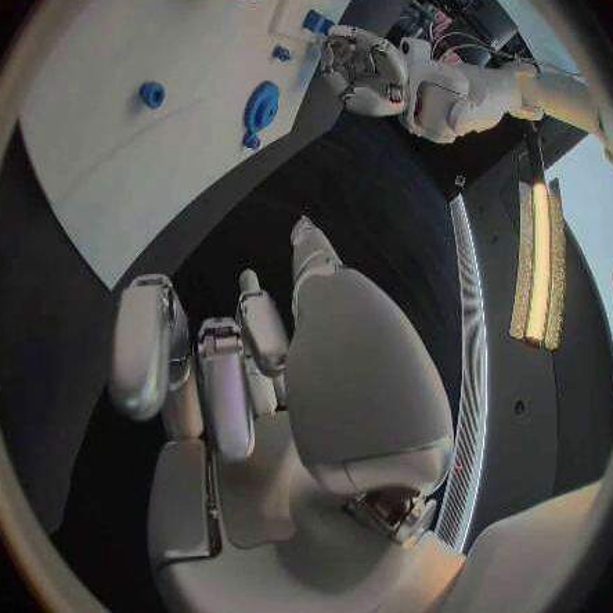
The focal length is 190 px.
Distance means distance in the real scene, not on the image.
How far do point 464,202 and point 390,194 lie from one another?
1619mm

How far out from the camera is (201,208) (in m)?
0.24

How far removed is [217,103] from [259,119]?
73mm

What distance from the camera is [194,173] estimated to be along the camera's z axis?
174 mm

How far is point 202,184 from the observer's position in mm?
203

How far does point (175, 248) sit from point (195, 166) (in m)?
0.11

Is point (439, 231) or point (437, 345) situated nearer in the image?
point (437, 345)

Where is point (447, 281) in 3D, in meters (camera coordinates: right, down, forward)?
(1.165, -0.158, 1.268)

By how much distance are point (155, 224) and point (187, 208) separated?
6.1 cm

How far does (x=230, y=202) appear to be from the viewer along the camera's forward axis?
324mm

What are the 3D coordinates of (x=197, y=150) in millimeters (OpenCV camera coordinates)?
(-119, -135, 153)

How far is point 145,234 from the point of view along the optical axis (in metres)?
0.15

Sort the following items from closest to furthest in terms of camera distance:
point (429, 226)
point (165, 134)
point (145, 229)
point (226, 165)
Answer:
point (165, 134) → point (145, 229) → point (226, 165) → point (429, 226)

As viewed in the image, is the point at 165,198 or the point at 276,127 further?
the point at 276,127

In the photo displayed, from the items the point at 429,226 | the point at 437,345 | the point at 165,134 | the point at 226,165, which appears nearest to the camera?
the point at 165,134

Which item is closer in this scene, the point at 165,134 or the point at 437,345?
the point at 165,134

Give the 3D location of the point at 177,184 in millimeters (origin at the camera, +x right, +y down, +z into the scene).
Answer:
(-143, -107, 159)

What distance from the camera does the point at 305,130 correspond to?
419 mm

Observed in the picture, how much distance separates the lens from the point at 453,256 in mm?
1488

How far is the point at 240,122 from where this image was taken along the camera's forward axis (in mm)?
184

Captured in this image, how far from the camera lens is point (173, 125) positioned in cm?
10.4

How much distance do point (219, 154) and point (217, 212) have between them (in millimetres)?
121

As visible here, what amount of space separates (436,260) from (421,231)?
0.741 ft
